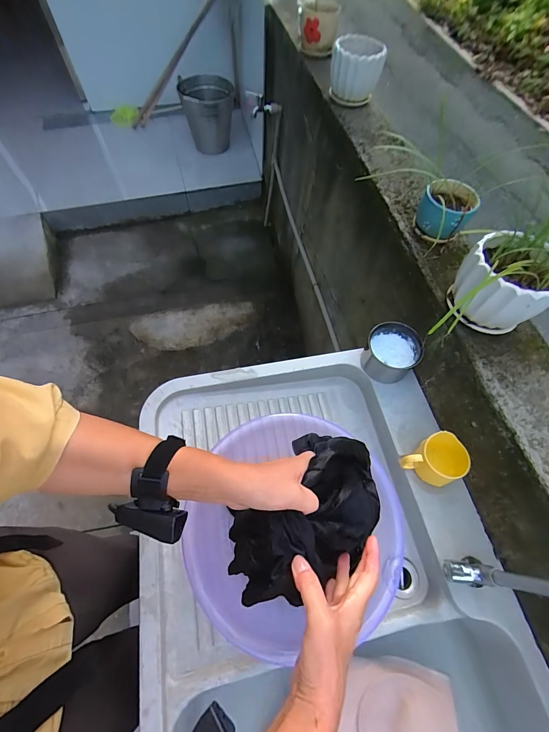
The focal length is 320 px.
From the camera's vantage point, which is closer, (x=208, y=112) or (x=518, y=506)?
(x=518, y=506)

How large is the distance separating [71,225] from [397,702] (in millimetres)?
2208

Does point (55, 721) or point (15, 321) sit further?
point (15, 321)

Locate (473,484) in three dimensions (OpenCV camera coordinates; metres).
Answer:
(0.352, 0.208, 0.560)

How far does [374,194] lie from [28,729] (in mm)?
979

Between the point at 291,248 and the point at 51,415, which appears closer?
the point at 51,415

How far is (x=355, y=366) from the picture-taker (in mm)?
690

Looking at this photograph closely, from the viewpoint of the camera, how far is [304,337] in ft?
4.506

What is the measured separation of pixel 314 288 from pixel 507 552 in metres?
0.980

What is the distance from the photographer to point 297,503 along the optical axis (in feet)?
1.096

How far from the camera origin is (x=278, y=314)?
1659mm

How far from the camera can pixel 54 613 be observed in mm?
362

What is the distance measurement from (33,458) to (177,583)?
1.211ft

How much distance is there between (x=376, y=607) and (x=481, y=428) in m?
0.317

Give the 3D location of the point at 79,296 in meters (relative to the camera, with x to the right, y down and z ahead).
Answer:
(-1.021, -0.368, 1.659)

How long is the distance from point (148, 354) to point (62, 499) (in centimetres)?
69.3

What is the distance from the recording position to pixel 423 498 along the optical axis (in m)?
0.562

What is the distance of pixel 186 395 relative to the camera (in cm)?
65.0

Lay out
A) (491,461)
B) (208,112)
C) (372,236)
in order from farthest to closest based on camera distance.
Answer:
(208,112) → (372,236) → (491,461)

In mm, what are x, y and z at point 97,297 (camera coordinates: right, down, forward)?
(-936, -362, 1677)

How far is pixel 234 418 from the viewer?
661 millimetres

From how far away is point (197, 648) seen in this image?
48.1cm

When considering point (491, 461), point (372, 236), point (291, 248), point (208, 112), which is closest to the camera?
point (491, 461)
